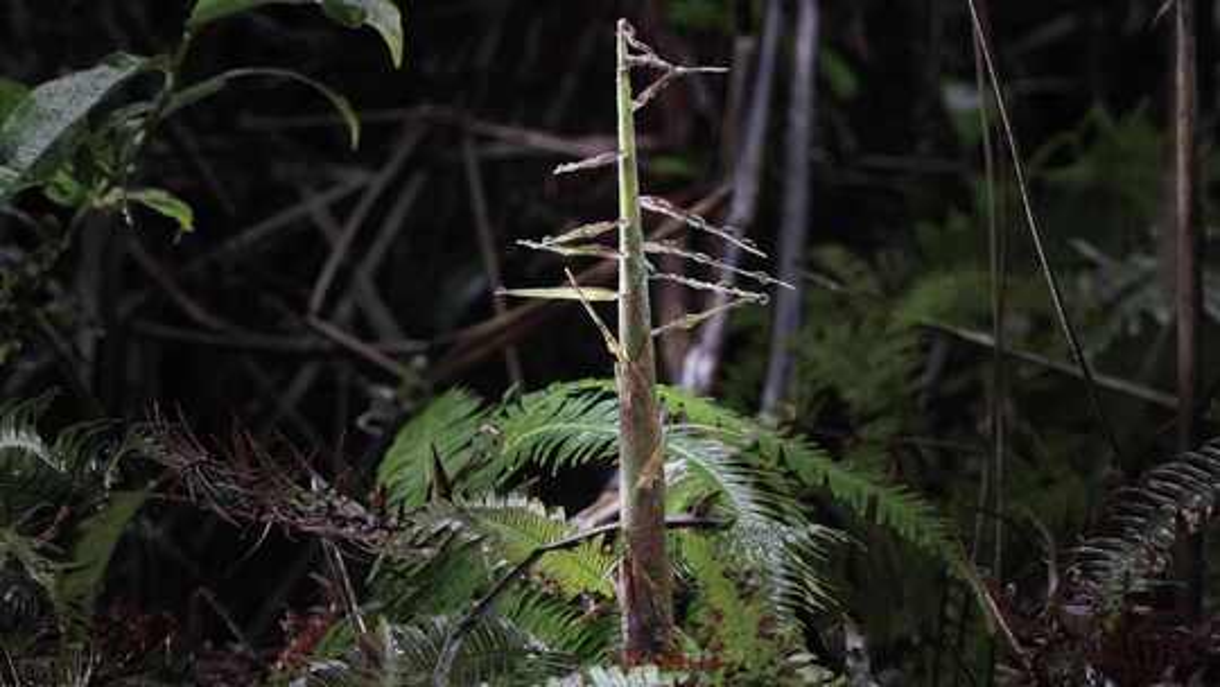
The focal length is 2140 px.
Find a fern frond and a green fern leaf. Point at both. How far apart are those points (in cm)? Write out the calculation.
Fern frond: at (821, 473), depth ≈ 228.3 cm
Green fern leaf: at (428, 441), depth ≈ 249.5 cm
Gap across the image ≈ 43.8 cm
Depth gap = 249.5 - 228.3 = 21.2 cm
Distance = sqrt(gap across the image^2 + depth gap^2) = sqrt(43.8^2 + 21.2^2) = 48.7 cm
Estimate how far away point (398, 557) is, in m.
2.187
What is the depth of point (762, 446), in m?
2.308
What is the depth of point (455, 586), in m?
2.170
